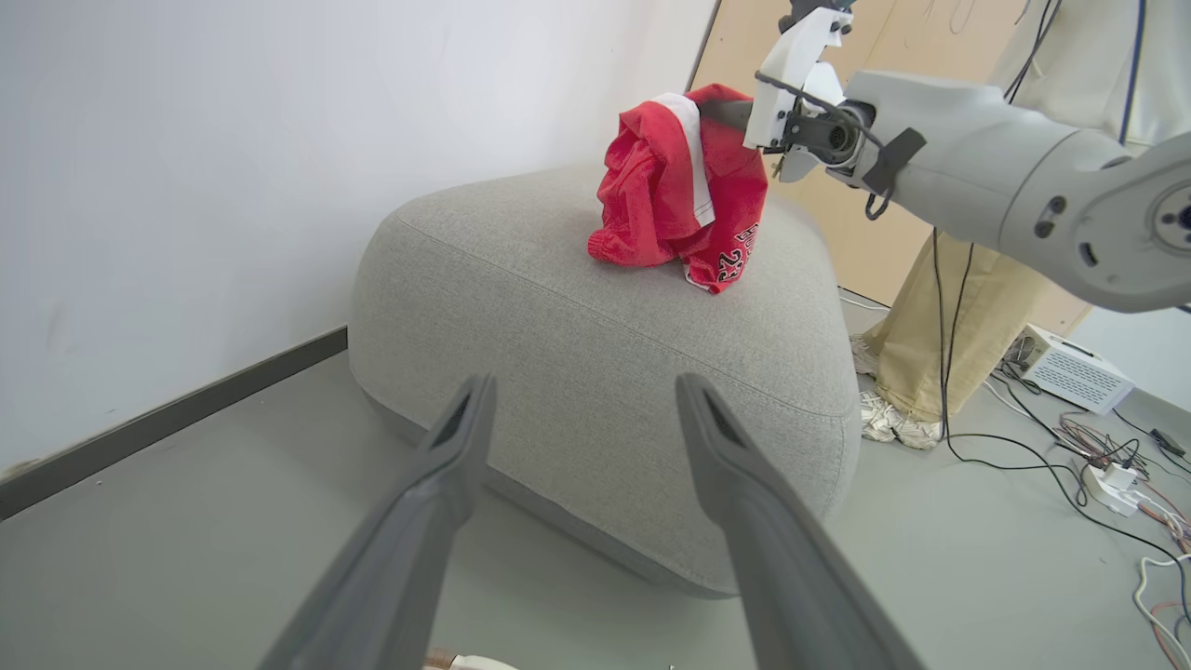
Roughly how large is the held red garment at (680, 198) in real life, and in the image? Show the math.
Physical span ~ 15.7 cm
Endpoints: (666, 262), (705, 87)
Span in pixels = sqrt((705 - 666)**2 + (262 - 87)**2) = 179 px
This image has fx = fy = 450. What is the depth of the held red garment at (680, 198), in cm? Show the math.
Depth = focal length * physical span / span in pixels = 450 * 15.7 / 179 = 39.5 cm
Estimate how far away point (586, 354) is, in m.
0.42
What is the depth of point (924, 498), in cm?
92.2
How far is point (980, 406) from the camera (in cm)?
139.8
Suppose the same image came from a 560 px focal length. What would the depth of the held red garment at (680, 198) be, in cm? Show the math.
Depth = focal length * physical span / span in pixels = 560 * 15.7 / 179 = 49.1 cm
